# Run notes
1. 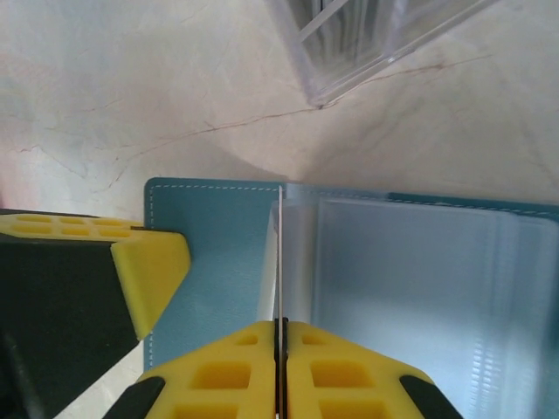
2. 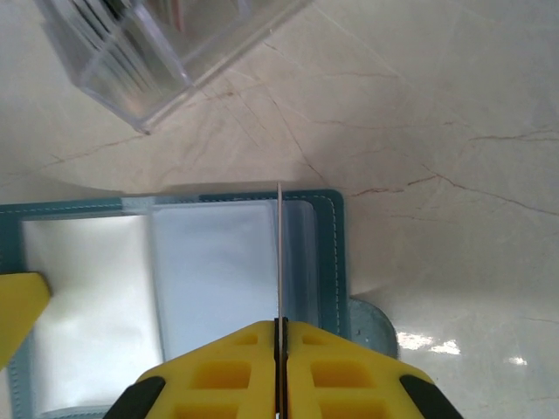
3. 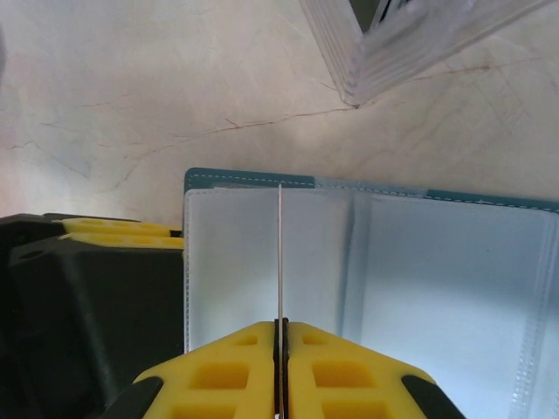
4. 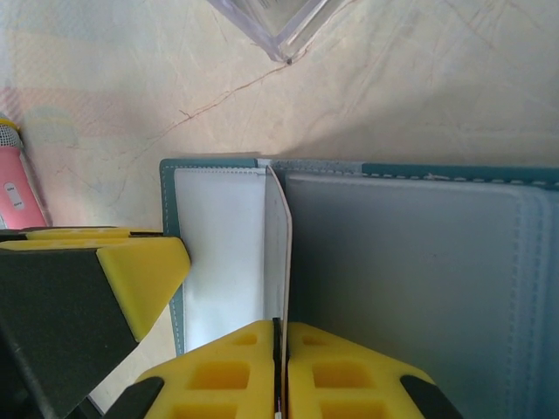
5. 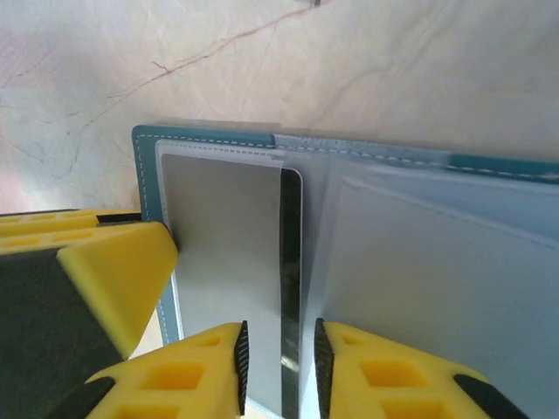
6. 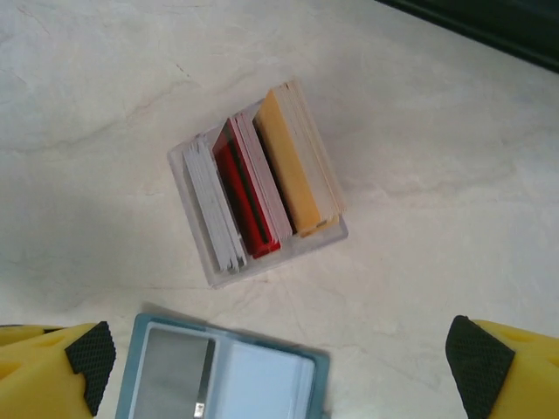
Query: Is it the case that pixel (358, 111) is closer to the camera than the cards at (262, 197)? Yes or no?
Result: no
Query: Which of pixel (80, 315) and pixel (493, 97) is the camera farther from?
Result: pixel (80, 315)
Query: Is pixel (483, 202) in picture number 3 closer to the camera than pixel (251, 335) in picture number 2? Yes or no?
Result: no
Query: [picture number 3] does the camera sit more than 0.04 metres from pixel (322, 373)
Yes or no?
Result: yes
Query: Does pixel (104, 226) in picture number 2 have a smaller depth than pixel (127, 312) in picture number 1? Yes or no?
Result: no
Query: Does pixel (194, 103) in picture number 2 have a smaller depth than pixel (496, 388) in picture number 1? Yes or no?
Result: no
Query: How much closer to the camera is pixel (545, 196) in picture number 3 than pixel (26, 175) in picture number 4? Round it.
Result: 0.21 metres
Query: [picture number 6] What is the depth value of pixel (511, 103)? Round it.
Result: 0.25 metres
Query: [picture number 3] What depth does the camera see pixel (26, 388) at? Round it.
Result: 0.09 metres
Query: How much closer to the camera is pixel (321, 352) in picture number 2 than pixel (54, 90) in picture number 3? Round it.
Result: 0.14 metres
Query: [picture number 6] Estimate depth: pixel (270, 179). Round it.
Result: 0.21 metres
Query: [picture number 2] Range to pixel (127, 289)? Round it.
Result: 0.16 metres
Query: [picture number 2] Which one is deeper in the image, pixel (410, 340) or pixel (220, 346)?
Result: pixel (410, 340)
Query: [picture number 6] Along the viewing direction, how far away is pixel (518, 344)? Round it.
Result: 0.07 metres
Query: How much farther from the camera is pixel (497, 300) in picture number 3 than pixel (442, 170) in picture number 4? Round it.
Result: 0.04 metres
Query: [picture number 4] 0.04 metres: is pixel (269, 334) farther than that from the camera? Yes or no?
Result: yes
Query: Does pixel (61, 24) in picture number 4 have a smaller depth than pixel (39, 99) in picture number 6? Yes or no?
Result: yes
